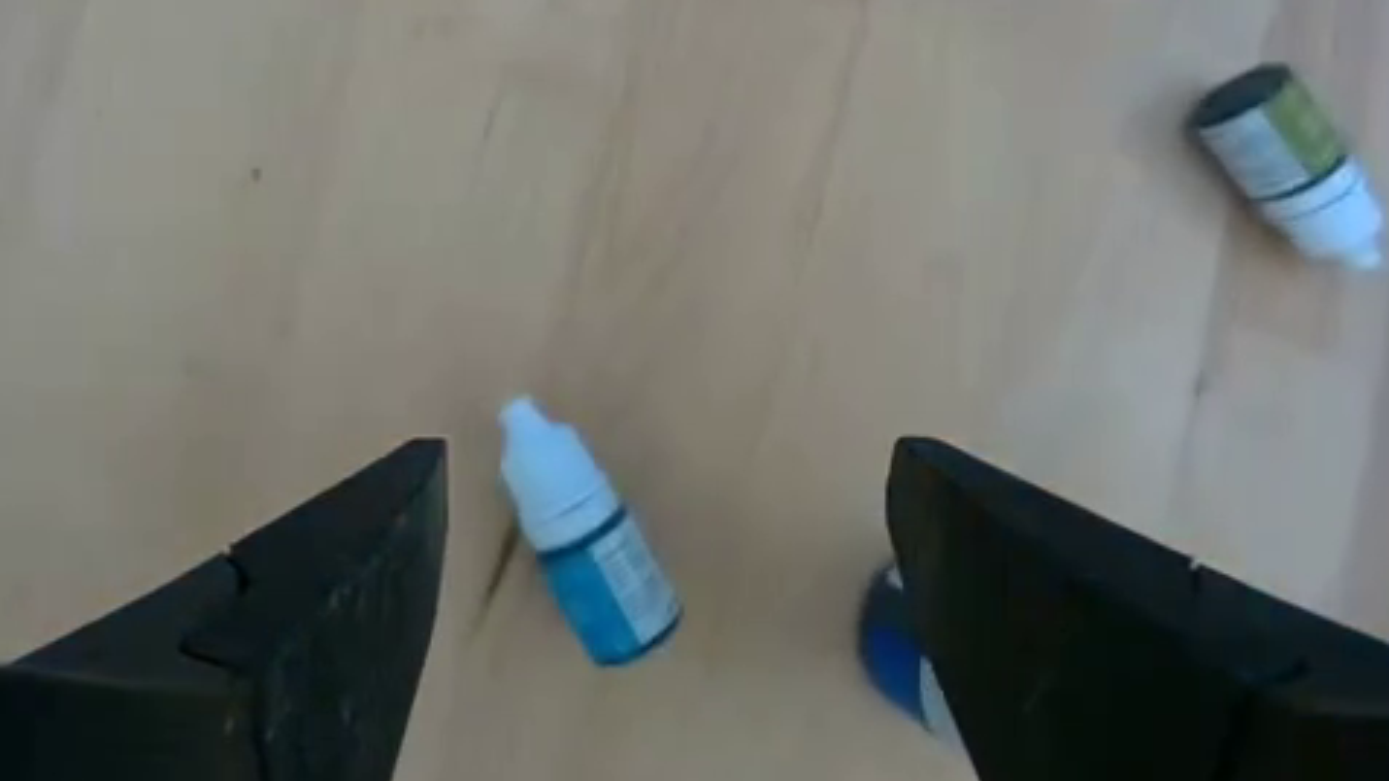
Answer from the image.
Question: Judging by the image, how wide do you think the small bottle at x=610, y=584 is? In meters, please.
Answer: 0.017 m

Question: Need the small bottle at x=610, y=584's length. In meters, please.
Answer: 0.049 m

